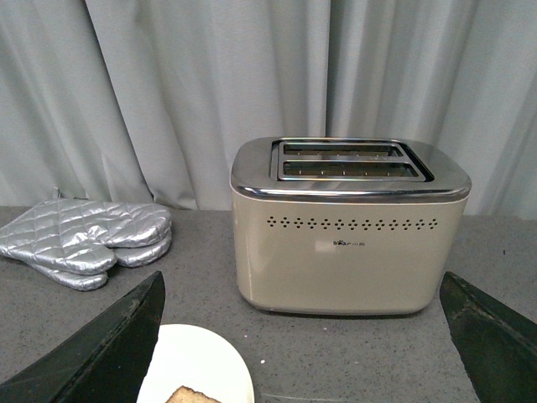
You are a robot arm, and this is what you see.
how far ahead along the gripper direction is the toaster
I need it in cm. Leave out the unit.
20.0
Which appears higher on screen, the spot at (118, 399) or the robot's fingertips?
the robot's fingertips
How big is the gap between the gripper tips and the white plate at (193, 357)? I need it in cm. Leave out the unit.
30.7
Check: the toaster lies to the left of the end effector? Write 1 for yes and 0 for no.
0
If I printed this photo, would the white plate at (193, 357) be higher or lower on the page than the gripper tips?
lower
